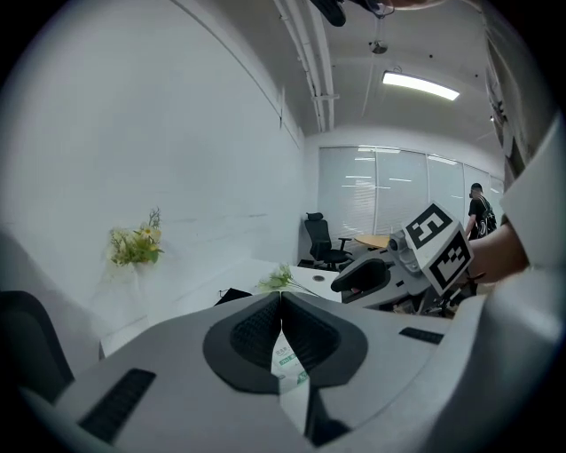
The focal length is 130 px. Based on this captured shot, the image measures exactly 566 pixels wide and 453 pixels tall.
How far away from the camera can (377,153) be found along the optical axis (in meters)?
1.800

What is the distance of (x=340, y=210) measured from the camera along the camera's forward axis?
215.8cm

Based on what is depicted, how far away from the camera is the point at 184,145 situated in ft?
1.274

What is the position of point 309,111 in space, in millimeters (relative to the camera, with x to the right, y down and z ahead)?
(510, -2204, 2067)

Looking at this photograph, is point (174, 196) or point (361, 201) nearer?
point (174, 196)

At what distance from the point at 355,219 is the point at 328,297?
6.333 feet

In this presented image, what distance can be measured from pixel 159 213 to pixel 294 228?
1735 mm

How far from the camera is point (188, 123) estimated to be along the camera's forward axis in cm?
37.5

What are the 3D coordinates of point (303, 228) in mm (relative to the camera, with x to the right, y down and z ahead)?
(368, 39, 2341)

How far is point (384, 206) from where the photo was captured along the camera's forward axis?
73.75 inches

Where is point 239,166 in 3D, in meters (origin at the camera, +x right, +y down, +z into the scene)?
(-0.251, -0.351, 0.721)

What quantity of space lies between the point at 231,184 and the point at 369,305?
2.421 ft

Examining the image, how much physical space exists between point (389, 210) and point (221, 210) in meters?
2.396

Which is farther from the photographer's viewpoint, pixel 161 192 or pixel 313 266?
pixel 313 266

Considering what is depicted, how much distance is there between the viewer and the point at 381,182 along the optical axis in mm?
1851

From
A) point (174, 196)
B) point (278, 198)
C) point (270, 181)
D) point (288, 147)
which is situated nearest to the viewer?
point (174, 196)

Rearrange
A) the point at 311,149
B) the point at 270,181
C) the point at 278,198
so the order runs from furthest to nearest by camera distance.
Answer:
the point at 311,149 → the point at 278,198 → the point at 270,181

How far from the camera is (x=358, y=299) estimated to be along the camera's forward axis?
0.147m

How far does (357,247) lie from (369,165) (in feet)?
4.532

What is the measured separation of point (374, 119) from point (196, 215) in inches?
116.59

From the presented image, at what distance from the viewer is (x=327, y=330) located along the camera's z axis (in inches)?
2.10

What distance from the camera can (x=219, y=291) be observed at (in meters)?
0.500

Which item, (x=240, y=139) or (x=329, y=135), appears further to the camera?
(x=329, y=135)
